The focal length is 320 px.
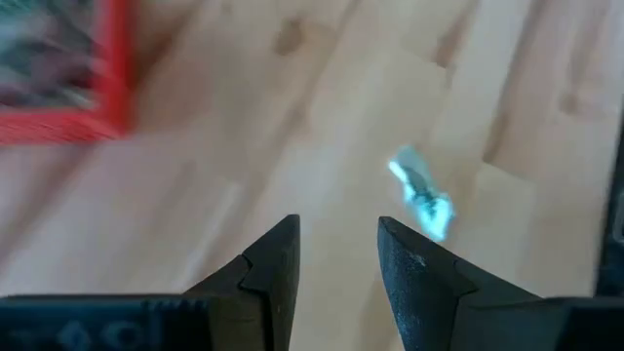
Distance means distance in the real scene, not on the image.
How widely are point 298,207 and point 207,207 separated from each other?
0.056m

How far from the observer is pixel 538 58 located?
0.831ft

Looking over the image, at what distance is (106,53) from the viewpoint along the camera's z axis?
0.601 feet

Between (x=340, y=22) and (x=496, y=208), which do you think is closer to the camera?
(x=496, y=208)

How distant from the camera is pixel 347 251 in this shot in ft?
0.631

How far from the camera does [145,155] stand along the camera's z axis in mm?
196

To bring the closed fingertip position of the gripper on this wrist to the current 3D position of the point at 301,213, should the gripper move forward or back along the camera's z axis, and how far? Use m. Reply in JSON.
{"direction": "forward", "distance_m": 0.086}

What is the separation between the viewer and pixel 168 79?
0.693 feet

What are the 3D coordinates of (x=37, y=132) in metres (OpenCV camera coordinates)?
(-0.155, -0.026, 0.175)

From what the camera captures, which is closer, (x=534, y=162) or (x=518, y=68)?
(x=534, y=162)

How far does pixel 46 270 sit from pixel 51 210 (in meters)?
0.034

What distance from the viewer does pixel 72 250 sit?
176mm

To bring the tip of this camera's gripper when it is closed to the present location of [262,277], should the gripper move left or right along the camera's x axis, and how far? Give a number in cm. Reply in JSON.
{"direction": "left", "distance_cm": 2.1}

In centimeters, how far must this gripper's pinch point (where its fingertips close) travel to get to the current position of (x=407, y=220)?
10.5

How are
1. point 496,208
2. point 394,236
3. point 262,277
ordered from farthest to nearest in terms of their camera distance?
point 496,208 > point 394,236 > point 262,277

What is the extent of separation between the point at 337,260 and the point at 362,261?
0.049ft

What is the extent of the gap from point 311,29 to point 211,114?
0.100 m

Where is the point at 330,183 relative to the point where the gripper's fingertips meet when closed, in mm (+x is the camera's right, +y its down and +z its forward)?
(0, -16, 94)

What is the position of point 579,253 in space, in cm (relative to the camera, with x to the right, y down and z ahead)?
(17.7, 5.1, 20.8)

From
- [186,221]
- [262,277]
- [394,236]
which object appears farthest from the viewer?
[186,221]

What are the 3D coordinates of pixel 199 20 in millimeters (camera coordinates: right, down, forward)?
(-83, -114, 227)

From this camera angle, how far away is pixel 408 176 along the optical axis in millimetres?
206

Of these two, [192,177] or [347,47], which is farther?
[347,47]

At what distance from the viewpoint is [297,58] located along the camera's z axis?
227 mm

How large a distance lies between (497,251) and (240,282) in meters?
0.195

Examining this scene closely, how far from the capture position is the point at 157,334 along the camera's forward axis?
3.6 cm

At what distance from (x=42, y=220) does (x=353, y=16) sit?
248 millimetres
